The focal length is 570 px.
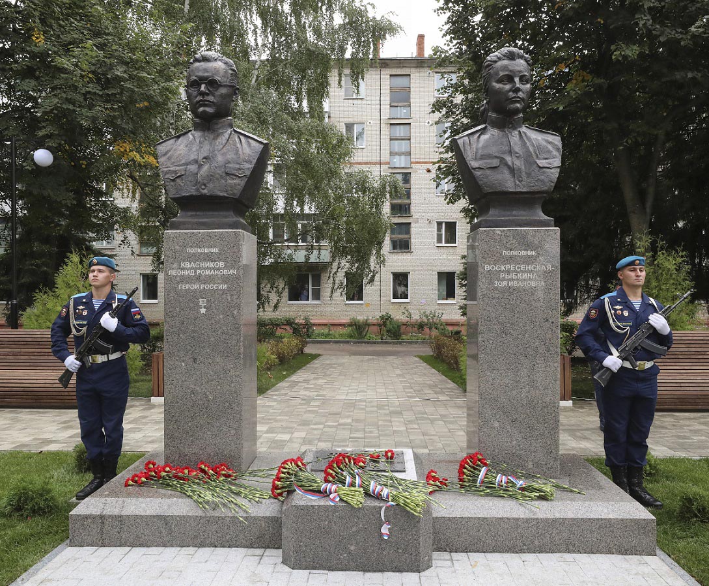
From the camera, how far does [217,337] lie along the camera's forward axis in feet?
13.7

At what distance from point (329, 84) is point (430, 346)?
343 inches

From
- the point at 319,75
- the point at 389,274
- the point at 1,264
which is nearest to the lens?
the point at 319,75

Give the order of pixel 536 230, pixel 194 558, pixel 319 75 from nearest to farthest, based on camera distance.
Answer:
1. pixel 194 558
2. pixel 536 230
3. pixel 319 75

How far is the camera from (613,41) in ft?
32.4

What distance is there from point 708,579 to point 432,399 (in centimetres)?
630

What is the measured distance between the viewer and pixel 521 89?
4.22m

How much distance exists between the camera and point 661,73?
30.5 ft

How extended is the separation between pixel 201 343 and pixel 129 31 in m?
10.2

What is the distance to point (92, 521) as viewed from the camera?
3502 mm

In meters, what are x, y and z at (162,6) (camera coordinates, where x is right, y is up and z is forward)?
(-4.56, 6.79, 13.48)

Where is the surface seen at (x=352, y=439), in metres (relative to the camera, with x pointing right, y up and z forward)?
(-0.02, -1.67, 6.49)

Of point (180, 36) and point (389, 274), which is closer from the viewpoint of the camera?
point (180, 36)

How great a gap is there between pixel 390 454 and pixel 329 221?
13711mm

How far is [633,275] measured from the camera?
425cm

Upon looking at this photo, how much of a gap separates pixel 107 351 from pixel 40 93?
9355mm

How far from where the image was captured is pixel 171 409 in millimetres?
4203

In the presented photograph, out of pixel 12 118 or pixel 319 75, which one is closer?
pixel 12 118

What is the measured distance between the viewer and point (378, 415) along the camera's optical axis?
7.98m

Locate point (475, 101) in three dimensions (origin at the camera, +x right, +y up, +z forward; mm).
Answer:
(2481, 3928, 11648)

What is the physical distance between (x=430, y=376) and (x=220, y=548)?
9.25 metres

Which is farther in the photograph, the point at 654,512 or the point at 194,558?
the point at 654,512

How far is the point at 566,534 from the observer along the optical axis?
3.42 m
